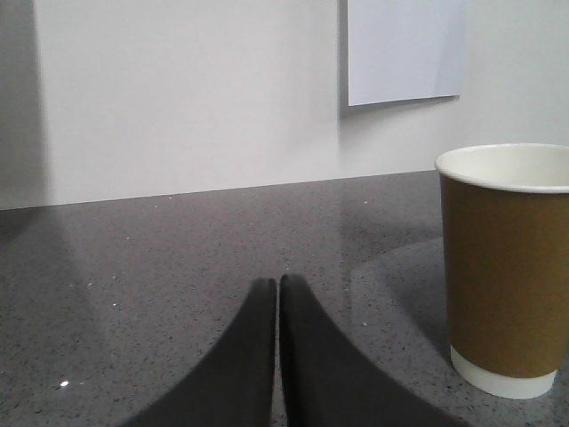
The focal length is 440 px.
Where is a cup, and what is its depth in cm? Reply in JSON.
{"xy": [504, 193], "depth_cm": 21.3}
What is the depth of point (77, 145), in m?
0.626
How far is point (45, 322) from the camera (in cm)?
34.6
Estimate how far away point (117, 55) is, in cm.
59.6
